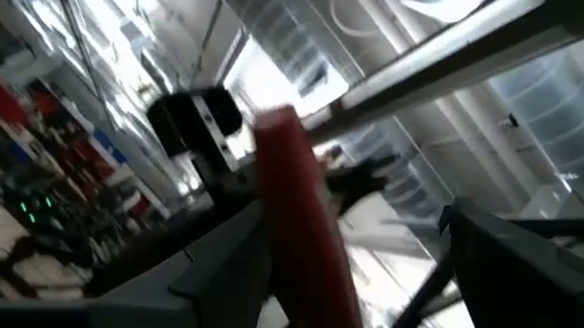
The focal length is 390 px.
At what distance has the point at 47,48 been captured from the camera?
16.136ft

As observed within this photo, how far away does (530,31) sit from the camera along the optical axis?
1084 mm

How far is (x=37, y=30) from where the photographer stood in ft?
15.949

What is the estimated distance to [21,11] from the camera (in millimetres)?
4835

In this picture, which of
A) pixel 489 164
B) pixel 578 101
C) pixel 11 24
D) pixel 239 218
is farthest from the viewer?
pixel 11 24

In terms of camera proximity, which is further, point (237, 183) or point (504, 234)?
point (237, 183)

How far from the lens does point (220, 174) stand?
22.5 centimetres

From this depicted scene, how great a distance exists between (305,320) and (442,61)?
4.869 ft

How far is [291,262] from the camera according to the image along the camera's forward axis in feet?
0.316

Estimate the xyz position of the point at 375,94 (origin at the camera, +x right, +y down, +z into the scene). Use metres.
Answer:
(0.394, -0.327, 1.792)

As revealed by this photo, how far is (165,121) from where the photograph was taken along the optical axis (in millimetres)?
224

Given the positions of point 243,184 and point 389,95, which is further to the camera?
point 389,95

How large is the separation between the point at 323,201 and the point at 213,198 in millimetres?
120

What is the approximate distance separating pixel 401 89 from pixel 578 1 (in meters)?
0.765

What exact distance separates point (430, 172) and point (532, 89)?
1407mm

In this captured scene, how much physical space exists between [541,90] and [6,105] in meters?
4.811

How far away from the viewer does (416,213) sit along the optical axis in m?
3.069

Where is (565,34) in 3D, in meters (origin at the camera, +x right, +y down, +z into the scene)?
(0.781, -0.371, 1.028)

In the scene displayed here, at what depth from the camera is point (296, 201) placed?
0.093m

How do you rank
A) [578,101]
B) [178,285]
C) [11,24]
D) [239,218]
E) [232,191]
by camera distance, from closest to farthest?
1. [178,285]
2. [239,218]
3. [232,191]
4. [578,101]
5. [11,24]

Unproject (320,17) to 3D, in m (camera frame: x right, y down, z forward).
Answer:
(0.194, -0.988, 2.585)

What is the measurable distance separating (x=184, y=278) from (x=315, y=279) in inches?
1.55

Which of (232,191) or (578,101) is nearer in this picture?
(232,191)
